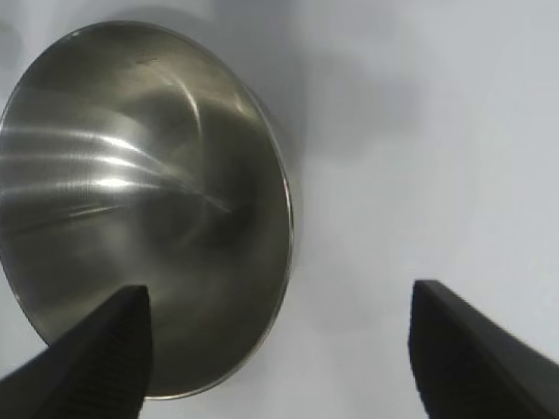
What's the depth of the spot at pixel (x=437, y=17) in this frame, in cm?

approx. 30.9 cm

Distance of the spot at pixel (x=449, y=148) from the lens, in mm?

approx. 312 mm

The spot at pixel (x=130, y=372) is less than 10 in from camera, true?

yes

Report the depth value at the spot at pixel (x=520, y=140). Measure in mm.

approx. 299 mm

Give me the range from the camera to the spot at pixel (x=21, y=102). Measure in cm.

approx. 30.9 cm

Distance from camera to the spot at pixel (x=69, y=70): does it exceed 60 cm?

no

